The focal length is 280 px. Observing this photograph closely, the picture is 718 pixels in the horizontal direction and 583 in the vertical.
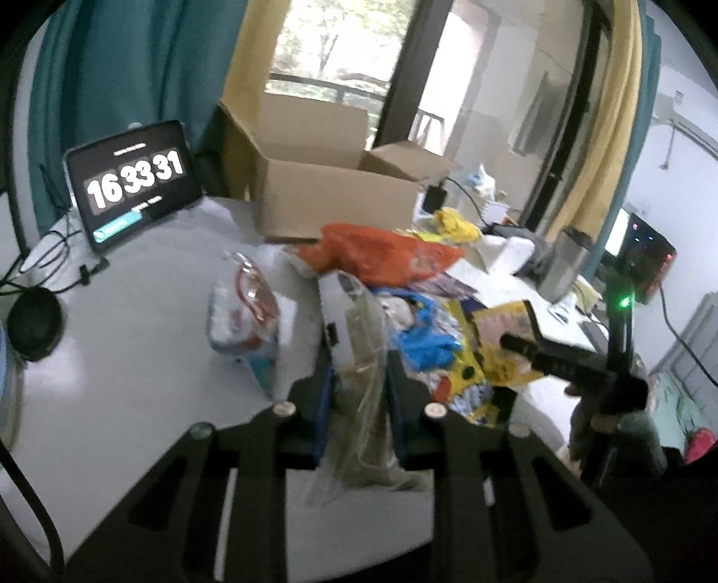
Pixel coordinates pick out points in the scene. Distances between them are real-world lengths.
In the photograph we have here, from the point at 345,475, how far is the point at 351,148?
64.9cm

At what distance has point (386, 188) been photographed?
41.9 centimetres

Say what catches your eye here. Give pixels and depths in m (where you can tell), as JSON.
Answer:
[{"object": "open cardboard box", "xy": [332, 189], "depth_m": 0.379}, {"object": "white table", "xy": [135, 359], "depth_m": 0.190}, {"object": "clock", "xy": [130, 184]}, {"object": "orange bag", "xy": [382, 258], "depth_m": 0.229}, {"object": "blue bag", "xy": [426, 341], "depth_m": 0.205}, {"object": "clear plastic snack packet", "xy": [359, 354]}]

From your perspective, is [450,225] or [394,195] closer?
[394,195]

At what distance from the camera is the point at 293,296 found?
32.8 cm

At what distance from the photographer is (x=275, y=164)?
13.05 inches

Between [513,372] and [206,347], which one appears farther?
[513,372]

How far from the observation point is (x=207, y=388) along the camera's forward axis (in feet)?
0.66

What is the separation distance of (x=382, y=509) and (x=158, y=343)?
0.25 m

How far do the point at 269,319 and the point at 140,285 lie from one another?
0.648ft

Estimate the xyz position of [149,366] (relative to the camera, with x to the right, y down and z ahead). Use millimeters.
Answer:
(-190, 71, 192)

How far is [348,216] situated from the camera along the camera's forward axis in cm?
40.5

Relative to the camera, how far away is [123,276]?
0.26 m

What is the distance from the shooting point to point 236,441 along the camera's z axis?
6.4 cm

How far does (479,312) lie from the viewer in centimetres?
32.0

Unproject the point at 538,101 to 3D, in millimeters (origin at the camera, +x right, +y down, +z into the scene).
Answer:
(736, -762, 725)

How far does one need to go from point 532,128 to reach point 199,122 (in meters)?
1.17

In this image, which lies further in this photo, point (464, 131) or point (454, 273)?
point (464, 131)
